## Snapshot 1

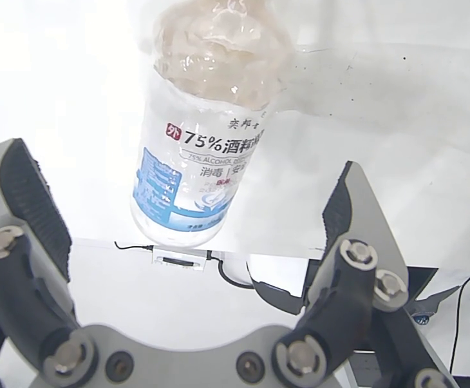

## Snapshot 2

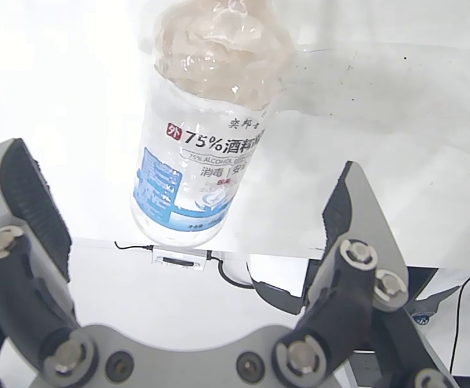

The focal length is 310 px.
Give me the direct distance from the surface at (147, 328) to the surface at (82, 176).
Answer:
221.4 cm.
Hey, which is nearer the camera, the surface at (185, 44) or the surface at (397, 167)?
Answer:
The surface at (185, 44).
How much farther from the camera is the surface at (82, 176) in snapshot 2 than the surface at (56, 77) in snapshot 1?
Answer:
7.0 cm.
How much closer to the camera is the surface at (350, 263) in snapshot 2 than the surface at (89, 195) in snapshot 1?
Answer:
17.4 cm.
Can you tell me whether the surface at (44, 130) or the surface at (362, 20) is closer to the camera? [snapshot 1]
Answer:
The surface at (362, 20).
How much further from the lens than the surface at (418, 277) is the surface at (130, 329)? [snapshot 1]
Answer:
134.7 cm.
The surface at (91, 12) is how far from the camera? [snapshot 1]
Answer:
14.6 cm.
